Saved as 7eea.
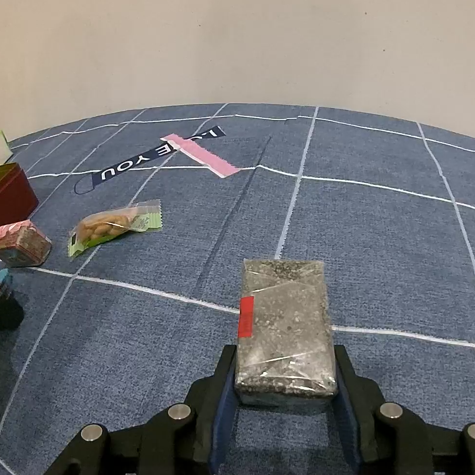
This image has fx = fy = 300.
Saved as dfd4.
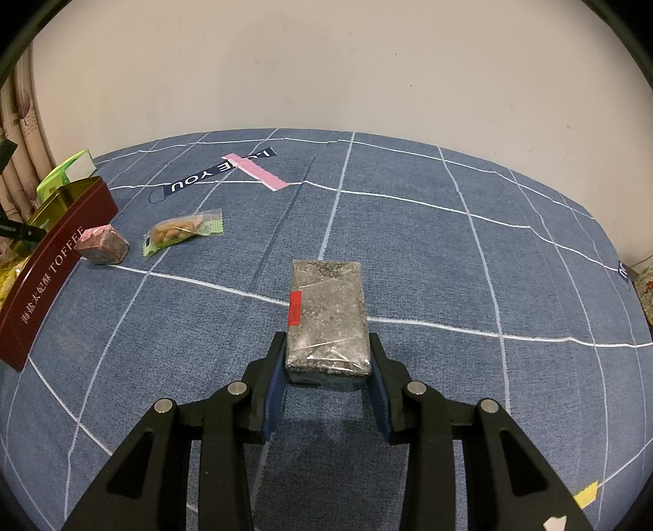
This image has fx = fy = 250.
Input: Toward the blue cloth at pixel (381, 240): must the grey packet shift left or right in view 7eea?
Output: Right
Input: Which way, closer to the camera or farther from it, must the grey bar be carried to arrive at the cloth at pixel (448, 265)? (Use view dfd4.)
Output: Farther
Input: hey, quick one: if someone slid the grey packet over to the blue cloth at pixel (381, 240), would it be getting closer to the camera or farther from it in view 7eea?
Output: Farther
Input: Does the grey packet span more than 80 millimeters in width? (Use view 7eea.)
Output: No
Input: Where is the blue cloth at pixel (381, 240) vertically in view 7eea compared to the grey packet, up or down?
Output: Up
